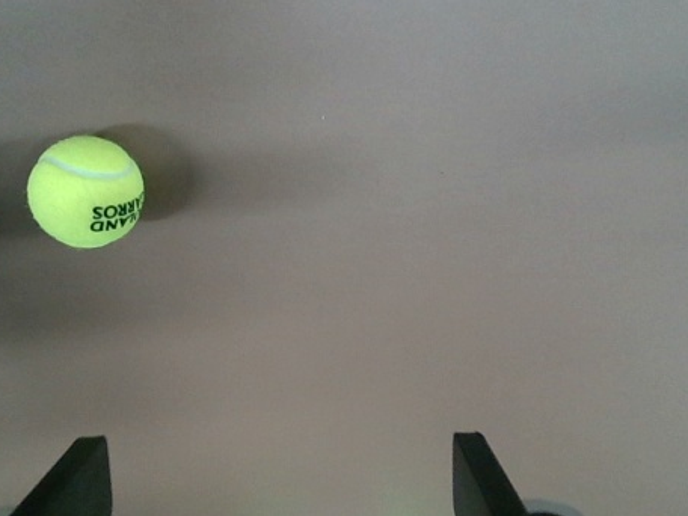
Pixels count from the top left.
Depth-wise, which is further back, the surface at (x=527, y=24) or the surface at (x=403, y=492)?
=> surface at (x=403, y=492)
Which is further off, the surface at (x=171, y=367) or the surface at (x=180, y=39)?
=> surface at (x=171, y=367)
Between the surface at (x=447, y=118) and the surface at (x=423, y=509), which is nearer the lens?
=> surface at (x=447, y=118)
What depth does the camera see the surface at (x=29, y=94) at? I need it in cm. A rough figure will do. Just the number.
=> 35
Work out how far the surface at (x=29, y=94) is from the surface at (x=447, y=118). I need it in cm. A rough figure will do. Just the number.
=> 27
